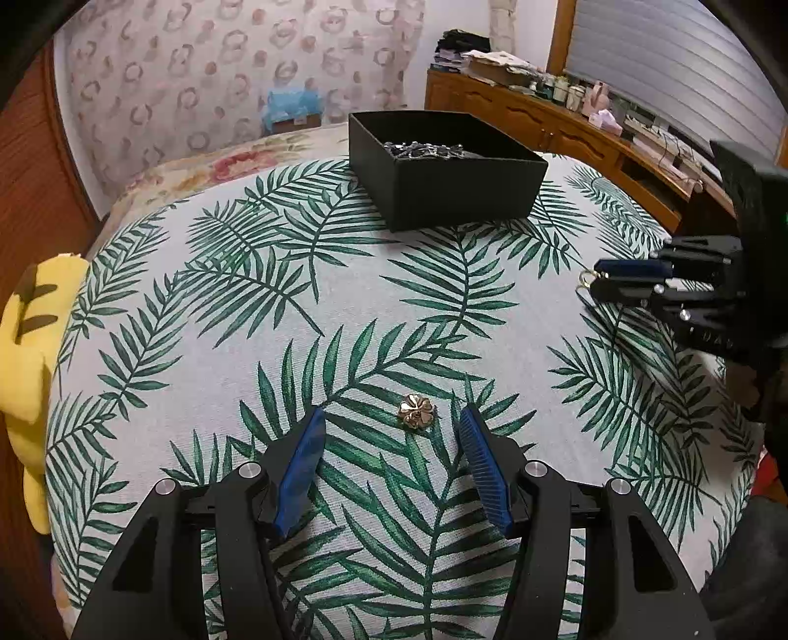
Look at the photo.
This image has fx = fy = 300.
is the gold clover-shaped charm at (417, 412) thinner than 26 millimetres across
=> Yes
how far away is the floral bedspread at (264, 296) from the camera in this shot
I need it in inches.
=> The floral bedspread at (264, 296) sits about 6.5 inches away.
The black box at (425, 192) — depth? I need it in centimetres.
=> The camera is 17.9 centimetres from the black box at (425, 192).
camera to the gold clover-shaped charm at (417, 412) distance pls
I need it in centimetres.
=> Estimated at 13.1 centimetres.
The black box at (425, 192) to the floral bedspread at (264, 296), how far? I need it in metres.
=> Roughly 0.119 metres in a straight line.
